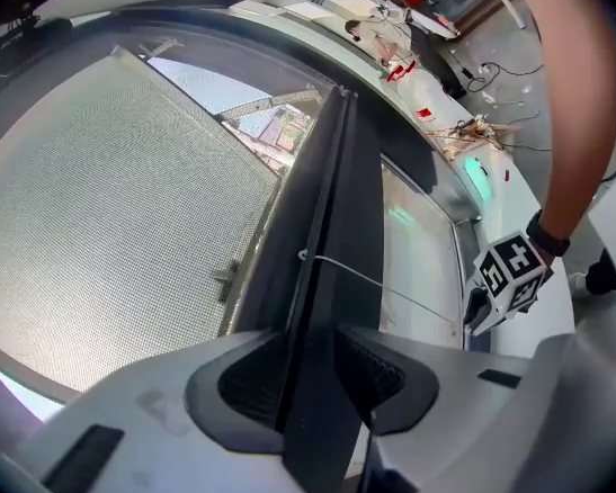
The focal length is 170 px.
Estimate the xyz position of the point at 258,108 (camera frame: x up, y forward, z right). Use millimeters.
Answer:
(378, 379, -135)

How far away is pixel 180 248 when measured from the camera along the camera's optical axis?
0.359 metres

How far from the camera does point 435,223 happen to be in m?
0.546

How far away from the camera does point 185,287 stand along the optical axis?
35.4cm

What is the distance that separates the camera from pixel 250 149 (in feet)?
1.622

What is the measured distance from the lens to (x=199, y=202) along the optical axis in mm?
409

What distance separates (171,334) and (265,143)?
0.587m

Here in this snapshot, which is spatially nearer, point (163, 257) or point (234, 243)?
point (163, 257)

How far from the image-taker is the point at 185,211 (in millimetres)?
378

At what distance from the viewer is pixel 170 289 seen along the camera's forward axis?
327 millimetres

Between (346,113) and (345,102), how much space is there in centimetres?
4.8

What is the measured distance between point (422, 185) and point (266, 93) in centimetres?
54.1

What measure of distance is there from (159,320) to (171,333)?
0.043m

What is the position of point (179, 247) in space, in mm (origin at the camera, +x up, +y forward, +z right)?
(-2, 358, -313)

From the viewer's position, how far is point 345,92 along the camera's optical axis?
0.283 metres

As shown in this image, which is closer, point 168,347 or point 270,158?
point 168,347

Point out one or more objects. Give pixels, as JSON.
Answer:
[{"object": "thin cord", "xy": [383, 287]}]

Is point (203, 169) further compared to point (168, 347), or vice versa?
point (203, 169)
